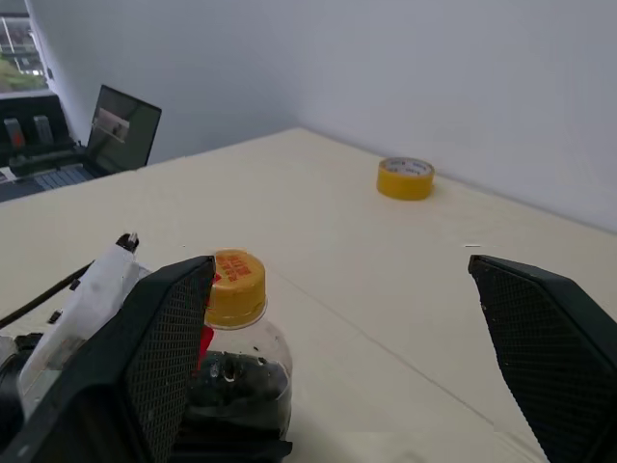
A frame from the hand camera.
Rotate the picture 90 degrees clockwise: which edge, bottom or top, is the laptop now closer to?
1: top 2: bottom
1
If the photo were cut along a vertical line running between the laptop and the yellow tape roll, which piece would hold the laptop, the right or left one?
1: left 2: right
1
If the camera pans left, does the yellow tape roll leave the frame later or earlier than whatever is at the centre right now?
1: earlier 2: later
1
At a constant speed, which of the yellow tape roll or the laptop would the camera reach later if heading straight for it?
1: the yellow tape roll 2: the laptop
2
